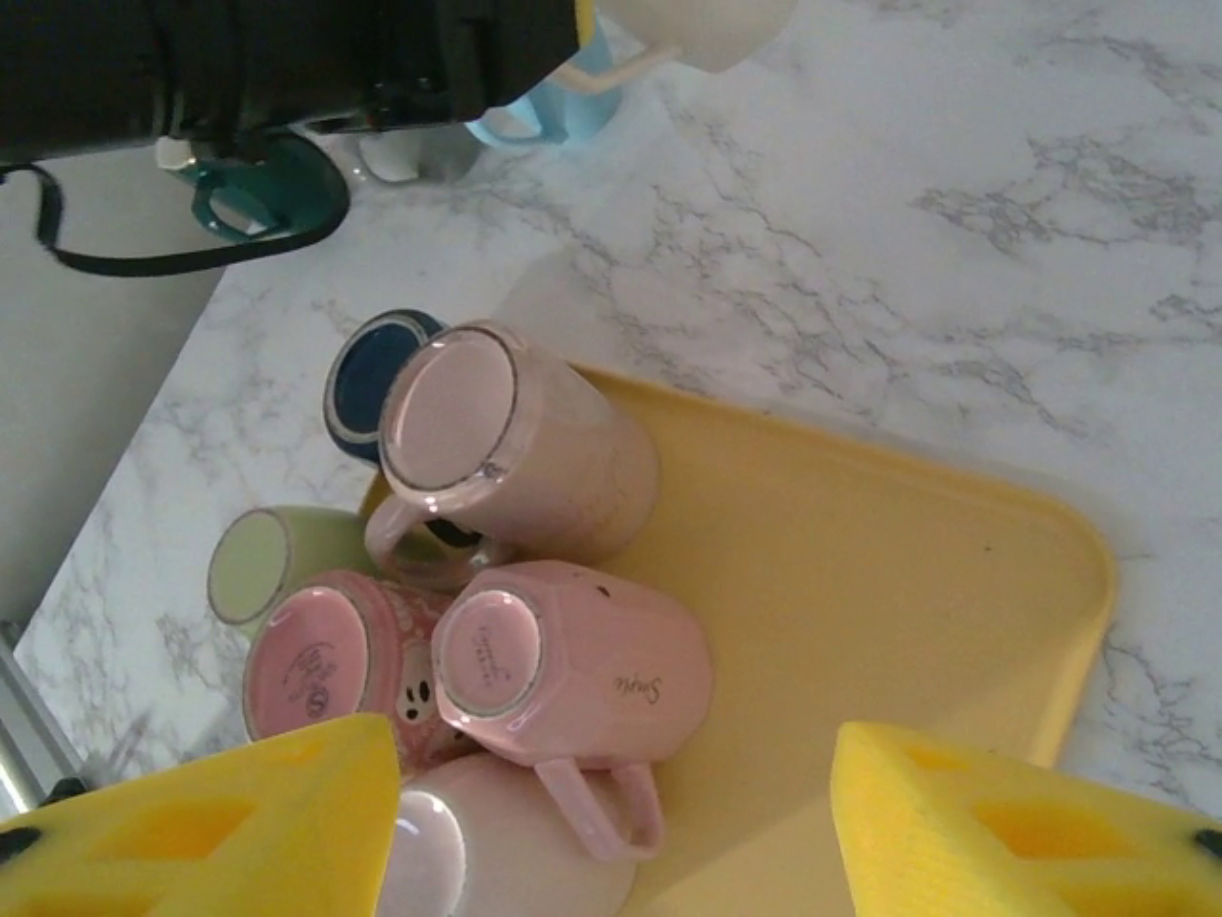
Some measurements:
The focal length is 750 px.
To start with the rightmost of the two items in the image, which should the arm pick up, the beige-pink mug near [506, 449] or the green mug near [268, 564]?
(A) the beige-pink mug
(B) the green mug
A
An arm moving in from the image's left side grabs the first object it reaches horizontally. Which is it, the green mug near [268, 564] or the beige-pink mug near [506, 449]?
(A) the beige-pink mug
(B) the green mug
B
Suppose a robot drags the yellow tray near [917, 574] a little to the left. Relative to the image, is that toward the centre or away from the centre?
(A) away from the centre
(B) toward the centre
B
